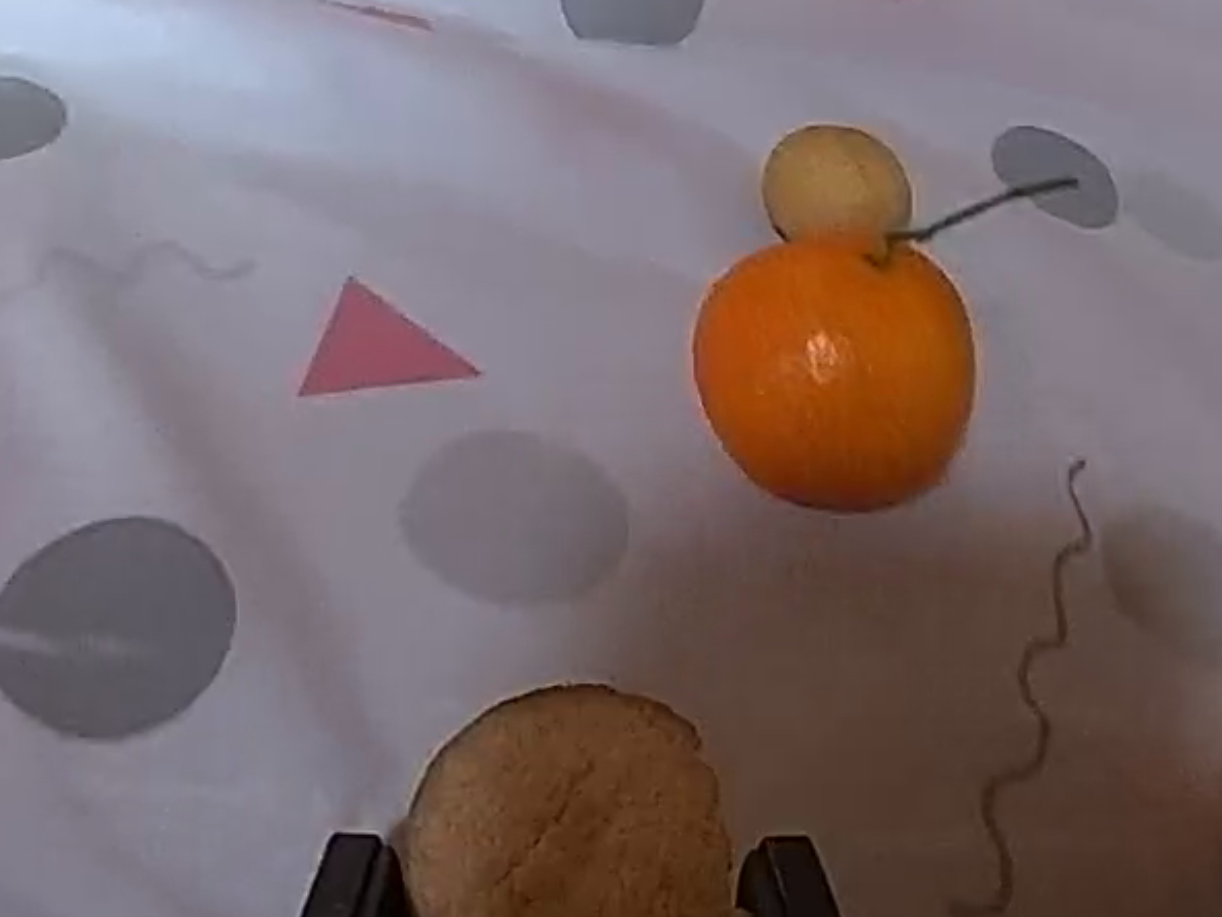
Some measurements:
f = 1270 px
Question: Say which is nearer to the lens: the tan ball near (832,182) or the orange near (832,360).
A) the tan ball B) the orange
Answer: B)

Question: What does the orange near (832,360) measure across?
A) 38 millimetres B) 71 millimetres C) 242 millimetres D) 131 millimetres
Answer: A)

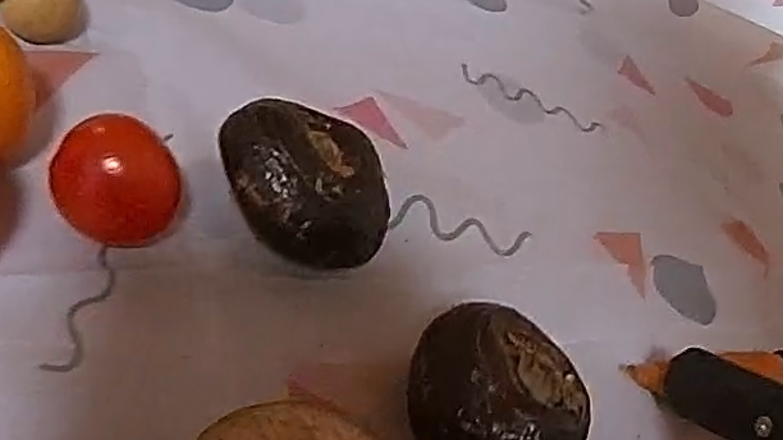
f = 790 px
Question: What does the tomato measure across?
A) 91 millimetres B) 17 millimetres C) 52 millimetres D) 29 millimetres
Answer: D)

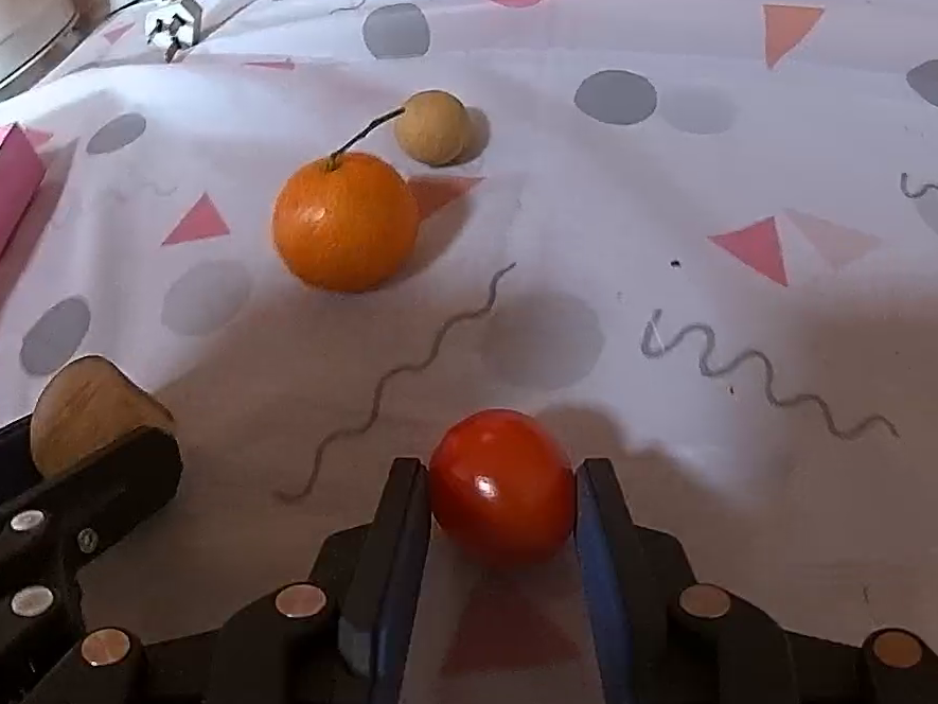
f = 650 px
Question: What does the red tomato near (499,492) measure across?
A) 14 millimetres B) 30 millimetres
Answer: B)

